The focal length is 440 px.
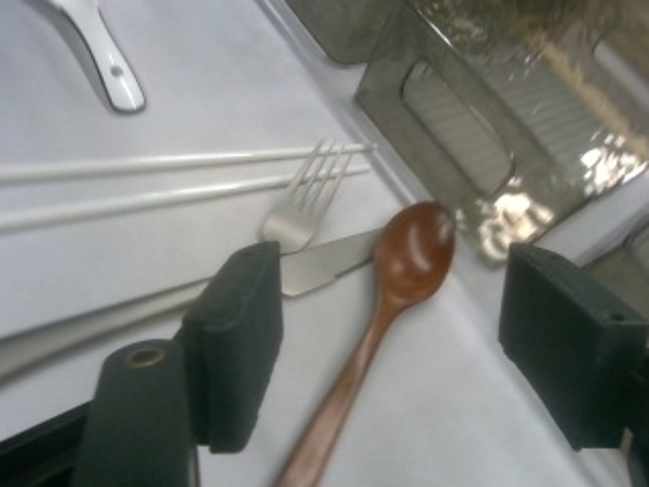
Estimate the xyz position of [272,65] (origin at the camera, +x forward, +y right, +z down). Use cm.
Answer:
(28.8, -3.3, -11.5)

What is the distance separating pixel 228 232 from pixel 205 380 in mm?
149

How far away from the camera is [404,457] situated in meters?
0.186

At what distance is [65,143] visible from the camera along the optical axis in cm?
21.2

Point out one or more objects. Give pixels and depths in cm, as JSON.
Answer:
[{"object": "fork", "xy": [305, 197], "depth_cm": 23.3}, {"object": "brown spoon", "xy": [384, 305], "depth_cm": 20.8}]

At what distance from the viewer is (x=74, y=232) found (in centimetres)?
19.1

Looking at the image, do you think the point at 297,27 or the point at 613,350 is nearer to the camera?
the point at 613,350

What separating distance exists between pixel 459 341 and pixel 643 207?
0.242 meters

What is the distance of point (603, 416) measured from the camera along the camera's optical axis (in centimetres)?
7.0

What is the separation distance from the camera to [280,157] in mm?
248

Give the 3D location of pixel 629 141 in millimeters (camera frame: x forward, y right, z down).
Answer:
(387, 282, -95)

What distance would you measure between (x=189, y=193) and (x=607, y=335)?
7.56 inches

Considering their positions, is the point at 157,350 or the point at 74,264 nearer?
the point at 157,350

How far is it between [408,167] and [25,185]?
19.9cm

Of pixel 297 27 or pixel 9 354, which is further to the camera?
pixel 297 27

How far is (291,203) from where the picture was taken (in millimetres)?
227

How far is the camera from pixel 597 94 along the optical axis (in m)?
0.399

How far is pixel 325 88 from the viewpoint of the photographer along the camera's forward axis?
0.293m
